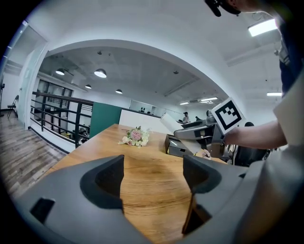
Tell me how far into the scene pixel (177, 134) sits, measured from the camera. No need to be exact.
Approximately 20cm.

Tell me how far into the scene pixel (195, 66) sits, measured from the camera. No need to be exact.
Approximately 112cm.

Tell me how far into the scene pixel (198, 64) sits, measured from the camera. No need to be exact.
Approximately 114cm.

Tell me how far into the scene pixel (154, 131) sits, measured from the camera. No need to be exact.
Approximately 102cm.

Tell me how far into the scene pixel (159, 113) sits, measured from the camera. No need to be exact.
Approximately 553cm.

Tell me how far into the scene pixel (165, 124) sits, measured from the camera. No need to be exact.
Approximately 23cm.

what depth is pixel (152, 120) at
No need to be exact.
Approximately 99cm.

